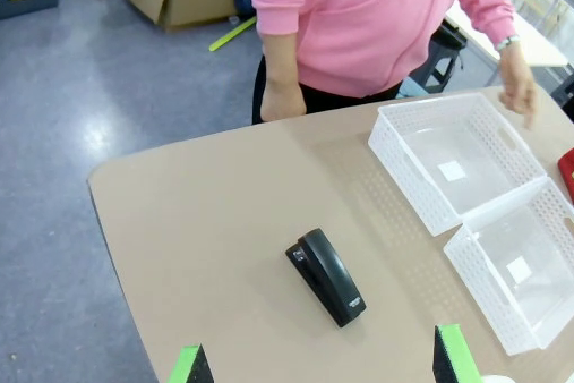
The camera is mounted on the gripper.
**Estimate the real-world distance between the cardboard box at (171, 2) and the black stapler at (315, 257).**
approx. 2004 mm

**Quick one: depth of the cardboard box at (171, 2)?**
approx. 1895 mm

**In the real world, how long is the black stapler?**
approx. 111 mm

